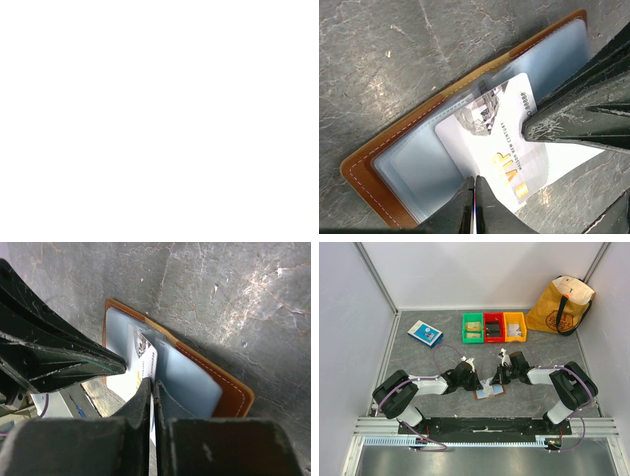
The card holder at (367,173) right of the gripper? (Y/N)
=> N
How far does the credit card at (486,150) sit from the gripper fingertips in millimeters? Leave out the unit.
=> 21
